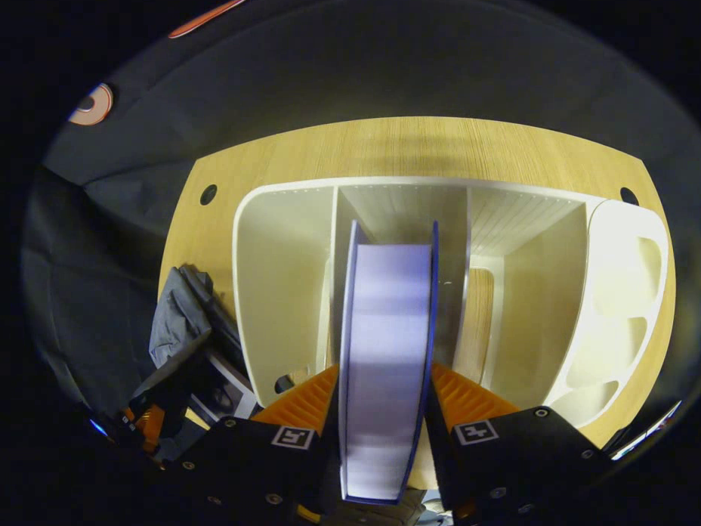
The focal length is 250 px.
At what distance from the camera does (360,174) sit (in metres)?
0.34

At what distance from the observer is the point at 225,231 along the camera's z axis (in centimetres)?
40.7

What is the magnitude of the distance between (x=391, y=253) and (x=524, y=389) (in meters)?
0.18

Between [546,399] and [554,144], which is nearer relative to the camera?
[546,399]

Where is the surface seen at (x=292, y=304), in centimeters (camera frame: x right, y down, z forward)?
(-6.5, 5.2, 25.9)

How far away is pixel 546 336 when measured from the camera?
0.437 feet

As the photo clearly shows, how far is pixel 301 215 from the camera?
0.20m

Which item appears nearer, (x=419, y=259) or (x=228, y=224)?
(x=419, y=259)

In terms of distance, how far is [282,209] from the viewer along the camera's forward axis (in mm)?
185

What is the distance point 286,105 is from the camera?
0.31 m

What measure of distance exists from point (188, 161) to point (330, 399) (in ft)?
2.27

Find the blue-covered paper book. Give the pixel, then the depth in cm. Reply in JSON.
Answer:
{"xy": [384, 351], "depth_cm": 10.8}

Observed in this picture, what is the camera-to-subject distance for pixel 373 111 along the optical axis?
32.5cm

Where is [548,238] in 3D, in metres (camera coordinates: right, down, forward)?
(0.157, -0.024, 0.144)

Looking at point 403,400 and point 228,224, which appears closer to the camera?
point 403,400

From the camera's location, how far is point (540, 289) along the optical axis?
0.518ft

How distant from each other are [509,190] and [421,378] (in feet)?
0.40

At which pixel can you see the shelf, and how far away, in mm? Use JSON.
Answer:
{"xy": [282, 292], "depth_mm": 239}

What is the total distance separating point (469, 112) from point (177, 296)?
2.061ft
